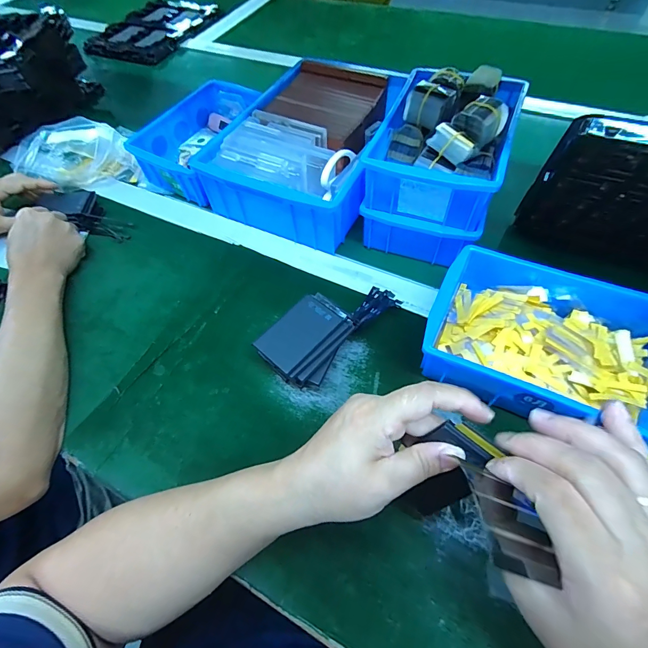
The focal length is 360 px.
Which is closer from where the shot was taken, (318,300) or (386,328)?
(318,300)

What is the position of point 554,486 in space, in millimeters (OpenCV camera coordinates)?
(106, 75, 167)

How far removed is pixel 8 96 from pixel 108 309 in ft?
1.585

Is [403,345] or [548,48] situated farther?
[548,48]

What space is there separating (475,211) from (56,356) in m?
0.441

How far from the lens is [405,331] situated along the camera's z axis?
39.3cm

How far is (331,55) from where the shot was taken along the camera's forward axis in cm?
77.9

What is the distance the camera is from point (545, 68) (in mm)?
734

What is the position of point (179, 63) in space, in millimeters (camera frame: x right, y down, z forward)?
(-327, -586, 814)

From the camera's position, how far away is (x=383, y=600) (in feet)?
0.870

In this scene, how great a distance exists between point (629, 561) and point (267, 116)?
0.537 metres

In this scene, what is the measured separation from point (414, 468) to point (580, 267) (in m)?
0.412

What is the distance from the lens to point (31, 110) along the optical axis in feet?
2.107

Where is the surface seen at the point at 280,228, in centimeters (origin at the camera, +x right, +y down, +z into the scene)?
(-5.7, -12.1, 46.2)

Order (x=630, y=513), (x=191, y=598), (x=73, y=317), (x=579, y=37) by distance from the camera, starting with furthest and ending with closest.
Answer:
(x=579, y=37) > (x=73, y=317) > (x=191, y=598) > (x=630, y=513)

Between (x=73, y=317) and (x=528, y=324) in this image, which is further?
(x=73, y=317)

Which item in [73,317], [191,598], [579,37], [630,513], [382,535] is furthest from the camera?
[579,37]

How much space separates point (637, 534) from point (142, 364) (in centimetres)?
39.8

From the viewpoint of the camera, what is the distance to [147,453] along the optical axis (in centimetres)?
32.8

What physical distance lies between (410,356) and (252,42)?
0.896 meters

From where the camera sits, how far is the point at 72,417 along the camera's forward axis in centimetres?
34.9

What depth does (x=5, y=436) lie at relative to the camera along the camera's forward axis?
0.955ft

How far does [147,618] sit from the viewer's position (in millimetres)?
228
